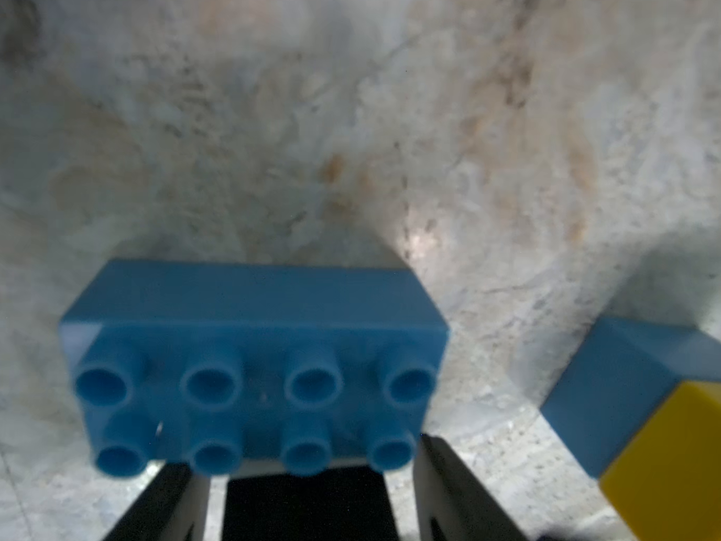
how far left-right is the yellow brick at 709,485 relative to the hand
In centimeters, please.
7.5 cm right

How far is the yellow brick at 709,485 from where the picture was taken in centimeters?
roughly 6.6 cm

